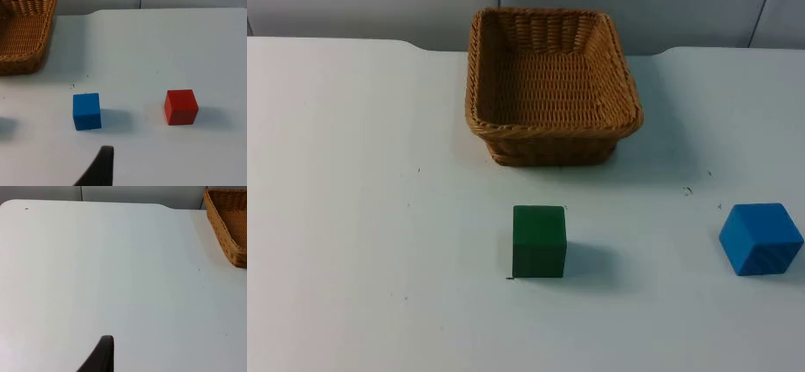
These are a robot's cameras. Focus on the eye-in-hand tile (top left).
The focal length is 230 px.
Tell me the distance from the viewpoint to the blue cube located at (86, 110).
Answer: 0.428 m
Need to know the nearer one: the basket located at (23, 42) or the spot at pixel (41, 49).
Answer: the spot at pixel (41, 49)
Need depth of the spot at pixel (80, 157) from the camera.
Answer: 0.424 m
